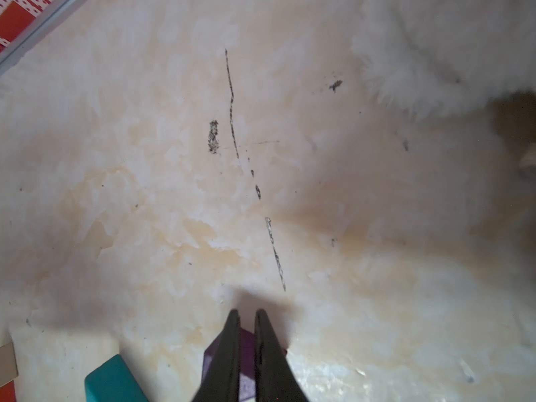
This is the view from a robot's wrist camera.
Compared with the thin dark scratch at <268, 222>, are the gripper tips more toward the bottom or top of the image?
Bottom.
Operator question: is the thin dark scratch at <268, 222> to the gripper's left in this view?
No.
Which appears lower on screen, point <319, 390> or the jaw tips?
Point <319, 390>.
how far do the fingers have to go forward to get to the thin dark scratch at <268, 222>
Approx. 2.2 in.
